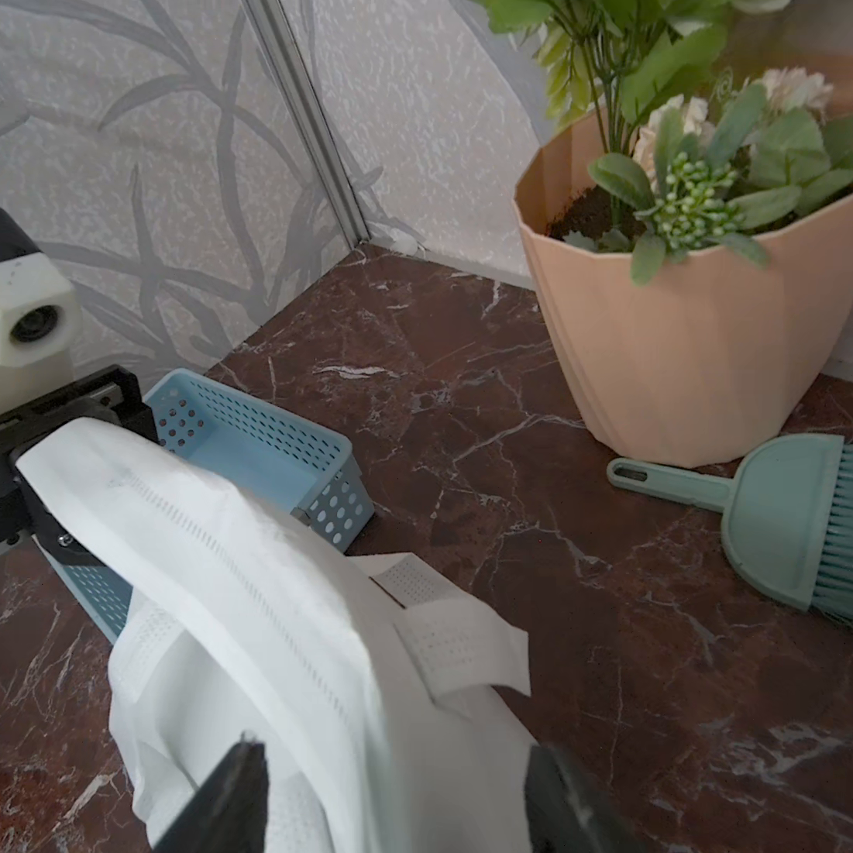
Would lining up on the green hand brush mean heading right? Return a boolean.

True

What's the distance to the green hand brush from the camera position? Report lengths in metres.

0.313

